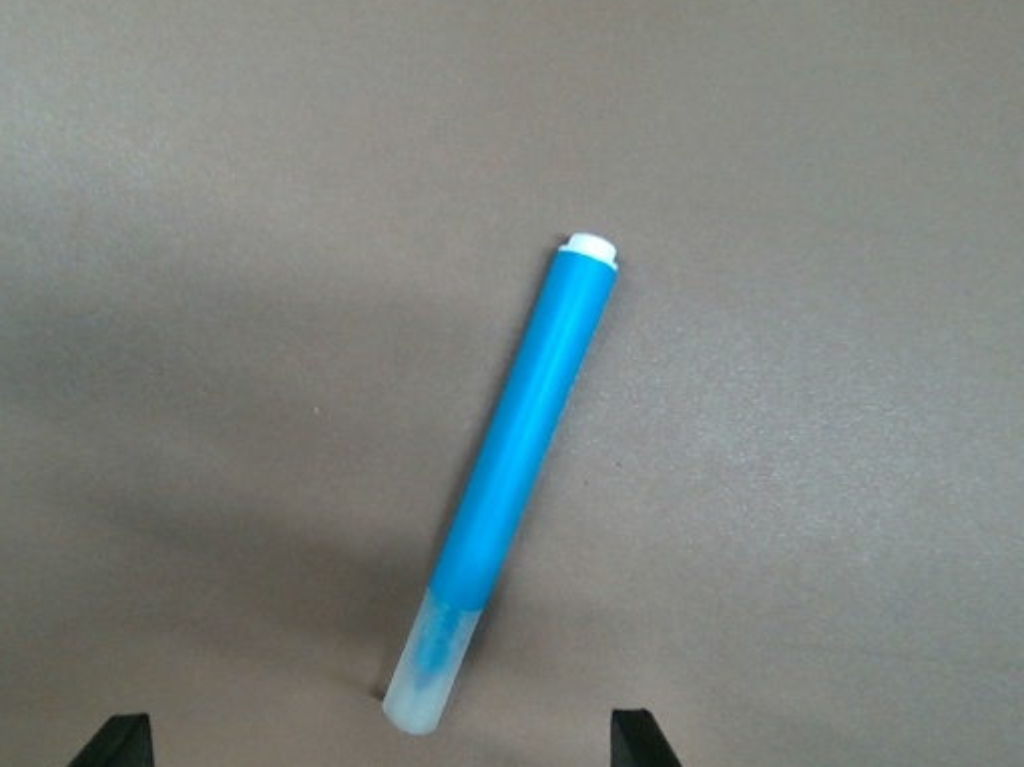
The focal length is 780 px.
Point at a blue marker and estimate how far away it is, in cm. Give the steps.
Location: (583, 270)
Edges: (406, 731), (596, 237)
Apparent size = √((596 - 406)² + (731 - 237)²) = 529 px
Real size ≈ 13.3 cm
Distance from the camera = focal length × real size / apparent size = 780 × 13.3 / 529 = 19.6 cm
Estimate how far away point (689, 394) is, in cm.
19.9
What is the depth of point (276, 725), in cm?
21.1
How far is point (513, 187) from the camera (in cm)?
19.6
